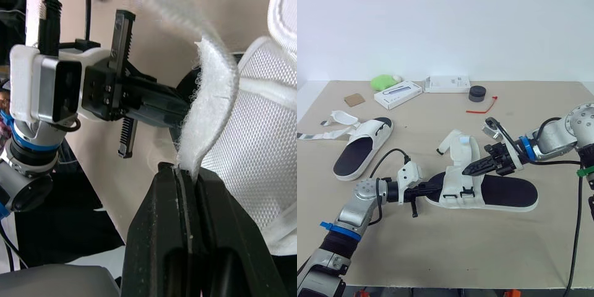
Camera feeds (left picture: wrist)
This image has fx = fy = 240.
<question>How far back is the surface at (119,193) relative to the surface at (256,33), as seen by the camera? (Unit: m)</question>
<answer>0.144 m</answer>
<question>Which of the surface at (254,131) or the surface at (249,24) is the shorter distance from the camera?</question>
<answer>the surface at (254,131)</answer>
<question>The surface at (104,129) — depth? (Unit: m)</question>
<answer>0.335 m</answer>
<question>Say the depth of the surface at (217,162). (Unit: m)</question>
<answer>0.166 m</answer>
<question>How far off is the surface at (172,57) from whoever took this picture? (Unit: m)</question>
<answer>0.228 m</answer>
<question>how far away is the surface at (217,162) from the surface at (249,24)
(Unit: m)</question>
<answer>0.100 m</answer>
